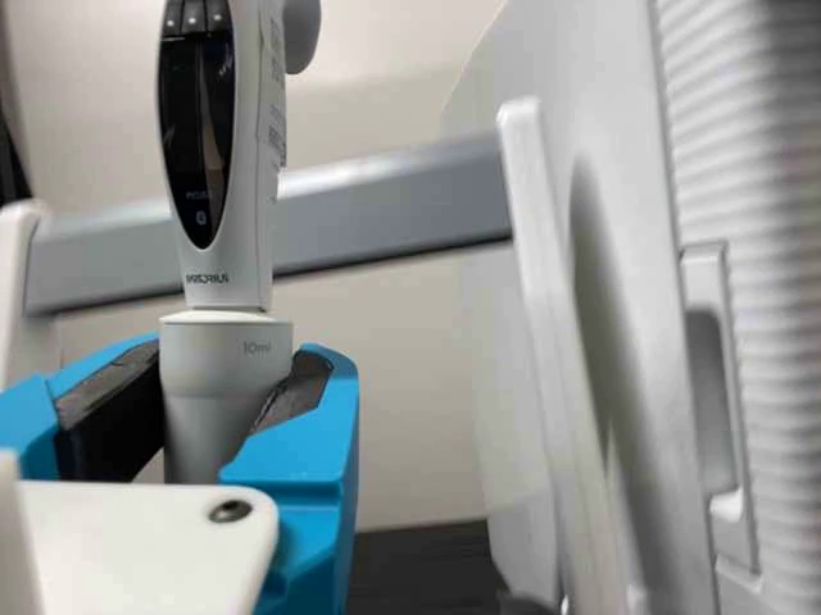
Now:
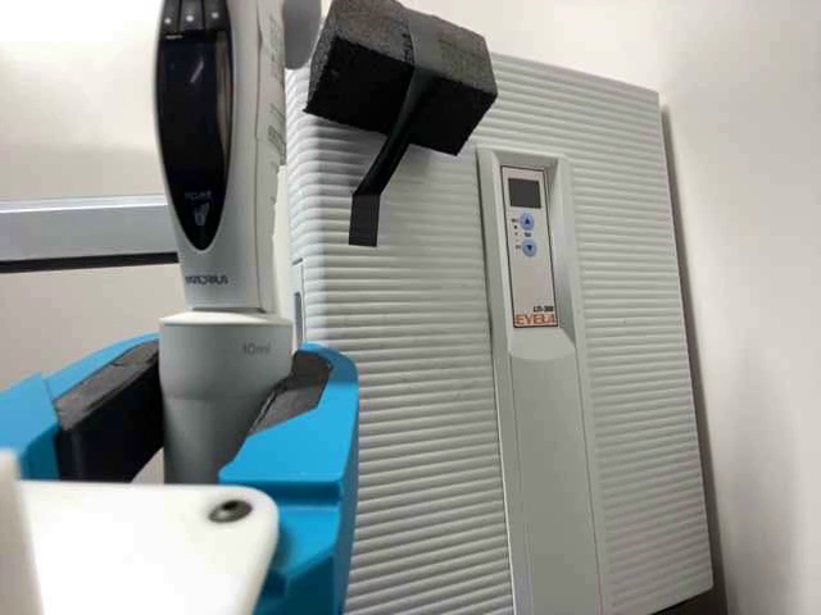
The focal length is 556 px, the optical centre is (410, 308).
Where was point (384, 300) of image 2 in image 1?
out of view
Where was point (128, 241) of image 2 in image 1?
[386, 231]
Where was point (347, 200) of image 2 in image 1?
out of view
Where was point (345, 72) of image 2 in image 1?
out of view
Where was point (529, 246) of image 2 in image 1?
out of view
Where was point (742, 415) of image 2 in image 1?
out of view
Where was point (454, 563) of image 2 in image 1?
out of view
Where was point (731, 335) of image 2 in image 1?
out of view
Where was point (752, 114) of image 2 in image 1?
out of view
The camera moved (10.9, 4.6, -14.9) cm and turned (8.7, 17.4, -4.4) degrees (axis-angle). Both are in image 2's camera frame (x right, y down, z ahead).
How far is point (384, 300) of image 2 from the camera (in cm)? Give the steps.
Match in image 1: out of view, so can't triangulate
Estimated depth ≈ 34.8 cm
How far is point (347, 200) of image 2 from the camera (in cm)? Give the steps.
Match in image 1: out of view, so can't triangulate
Estimated depth ≈ 34.6 cm
